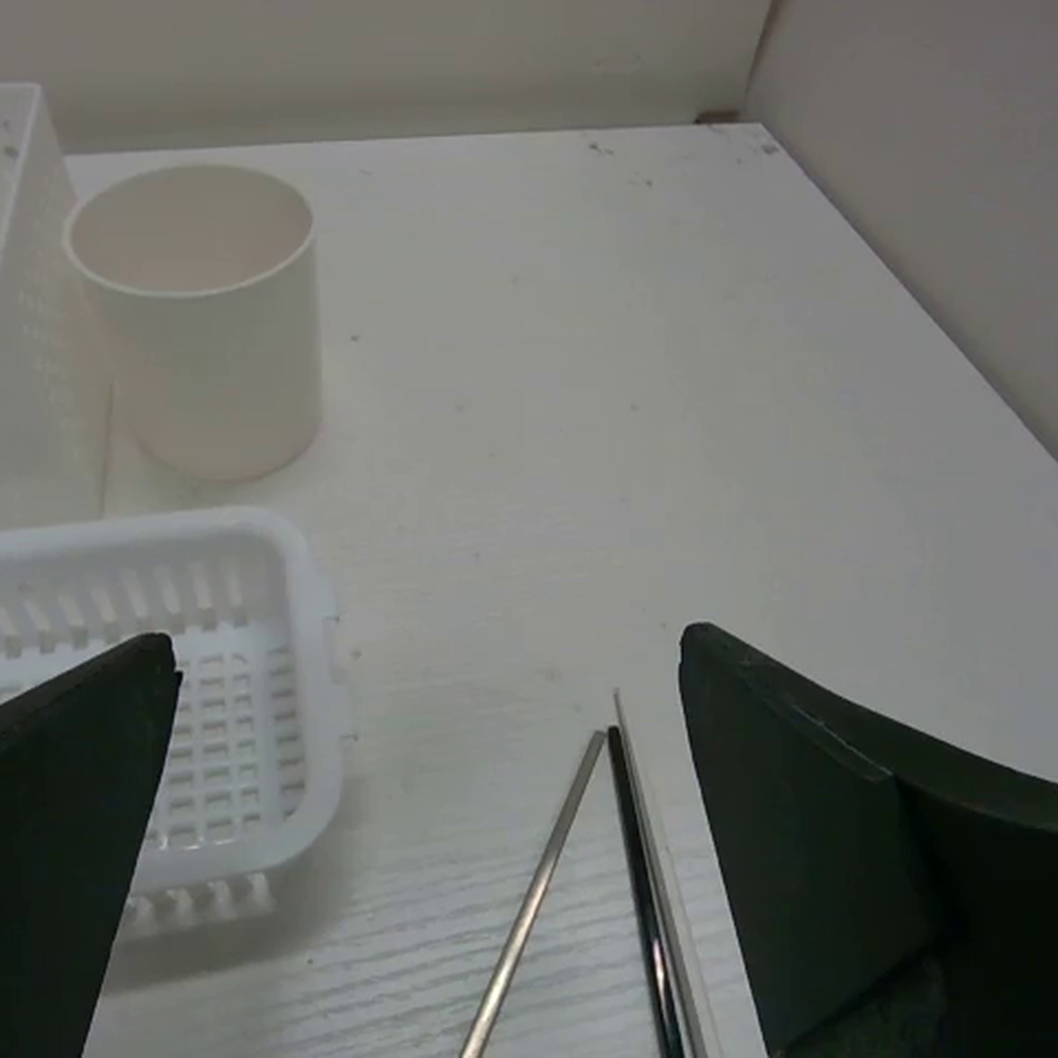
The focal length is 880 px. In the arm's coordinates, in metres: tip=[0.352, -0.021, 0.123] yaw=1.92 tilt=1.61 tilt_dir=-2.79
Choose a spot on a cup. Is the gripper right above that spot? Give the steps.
Cup: at (192, 254)
Where the gripper would land: (425, 874)
Gap right in the image: about -0.087 m
Gap up in the image: about 0.198 m
Image right, in the arm's axes = (cos(yaw), sin(yaw)) = (cos(1.92), sin(1.92)) = (-0.342, 0.940)
Image up, in the arm's axes = (-sin(yaw), cos(yaw)) = (-0.940, -0.342)
Move = gap right * image right + gap up * image up = -0.087 * (-0.342, 0.940) + 0.198 * (-0.940, -0.342) = (-0.156, -0.149) m
Target = tip + move = (0.352, -0.021) + (-0.156, -0.149) = (0.196, -0.170) m
Distance to move = sqrt((-0.156)^2 + (-0.149)^2) = 0.216 m
Lined up (within 0.02 m)? 0.216 >= 0.02, so no
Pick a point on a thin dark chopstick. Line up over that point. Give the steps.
Thin dark chopstick: at (653, 935)
Where the gripper would land: (425, 874)
Gap right in the image: about 0.057 m
Gap up in the image: about -0.015 m
Image right, in the arm's axes = (cos(yaw), sin(yaw)) = (cos(1.92), sin(1.92)) = (-0.342, 0.940)
Image up, in the arm's axes = (-sin(yaw), cos(yaw)) = (-0.940, -0.342)
Move = gap right * image right + gap up * image up = 0.057 * (-0.342, 0.940) + (-0.015) * (-0.940, -0.342) = (-0.005, 0.059) m
Target = tip + move = (0.352, -0.021) + (-0.005, 0.059) = (0.347, 0.038) m
Distance to move = sqrt((-0.005)^2 + 0.059^2) = 0.059 m
Lined up to begin with (within 0.02 m)? 0.059 >= 0.02, so no
